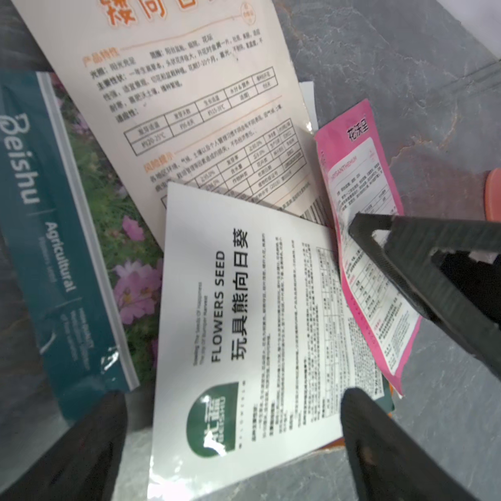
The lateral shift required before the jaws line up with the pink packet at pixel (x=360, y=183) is ninety-two millimetres to the right.
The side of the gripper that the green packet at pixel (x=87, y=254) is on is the left.
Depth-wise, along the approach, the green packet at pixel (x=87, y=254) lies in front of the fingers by twenty-eight millimetres.
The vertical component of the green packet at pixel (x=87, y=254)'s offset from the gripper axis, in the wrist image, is thirty-nine millimetres up.
